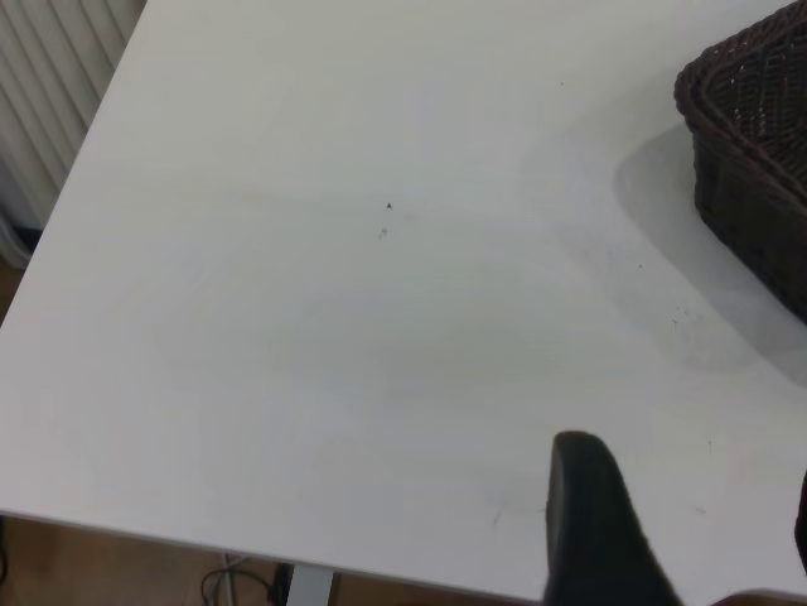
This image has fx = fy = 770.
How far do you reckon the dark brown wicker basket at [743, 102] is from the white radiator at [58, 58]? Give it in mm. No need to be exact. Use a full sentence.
The white radiator at [58, 58] lies at a distance from the dark brown wicker basket at [743, 102] of about 640 mm.

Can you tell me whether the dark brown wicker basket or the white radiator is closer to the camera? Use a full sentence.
Between the white radiator and the dark brown wicker basket, the nearer to the camera turns out to be the dark brown wicker basket.

